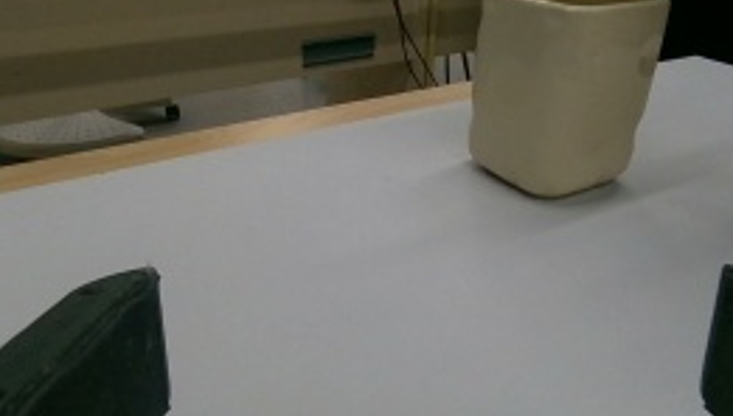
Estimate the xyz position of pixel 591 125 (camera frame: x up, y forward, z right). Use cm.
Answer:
(4.5, 33.5, 12.2)

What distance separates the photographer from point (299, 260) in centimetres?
29.9

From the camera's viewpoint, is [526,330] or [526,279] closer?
[526,330]

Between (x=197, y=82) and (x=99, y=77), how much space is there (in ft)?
0.718

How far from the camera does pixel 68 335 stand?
0.232 feet

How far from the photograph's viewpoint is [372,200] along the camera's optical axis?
0.356m

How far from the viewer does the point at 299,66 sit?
1.579 meters

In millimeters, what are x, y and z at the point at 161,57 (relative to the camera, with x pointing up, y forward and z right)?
(334, 1400, -460)

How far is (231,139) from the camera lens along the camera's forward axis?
485 millimetres

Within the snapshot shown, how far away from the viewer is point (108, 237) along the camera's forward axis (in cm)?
31.6

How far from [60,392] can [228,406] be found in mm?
160

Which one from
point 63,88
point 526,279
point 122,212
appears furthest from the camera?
point 63,88

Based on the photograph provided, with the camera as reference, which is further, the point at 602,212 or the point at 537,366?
the point at 602,212

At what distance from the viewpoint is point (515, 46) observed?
332mm

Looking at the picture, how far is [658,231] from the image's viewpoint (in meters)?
0.327

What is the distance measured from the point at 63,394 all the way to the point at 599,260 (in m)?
0.280

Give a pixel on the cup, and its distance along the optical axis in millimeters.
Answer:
(565, 82), 318 millimeters

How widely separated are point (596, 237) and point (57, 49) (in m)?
1.264
